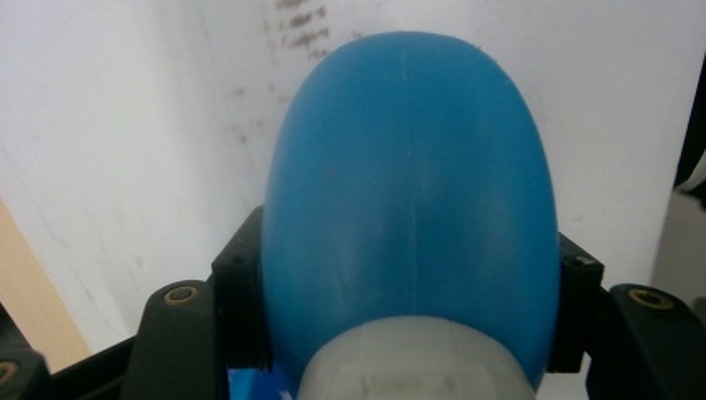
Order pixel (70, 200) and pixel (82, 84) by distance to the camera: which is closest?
I'd say pixel (82, 84).
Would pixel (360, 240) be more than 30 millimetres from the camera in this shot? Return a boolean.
true
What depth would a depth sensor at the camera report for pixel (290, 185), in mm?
Estimated at 73 millimetres.
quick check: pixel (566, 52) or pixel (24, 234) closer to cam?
Pixel (566, 52) is the nearer one.
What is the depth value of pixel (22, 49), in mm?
Around 238 millimetres.
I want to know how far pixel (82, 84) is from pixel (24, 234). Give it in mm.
Best guess: 153 millimetres.
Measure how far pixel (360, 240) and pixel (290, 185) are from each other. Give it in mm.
18 millimetres or so.
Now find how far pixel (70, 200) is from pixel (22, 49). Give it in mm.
Close to 111 millimetres.
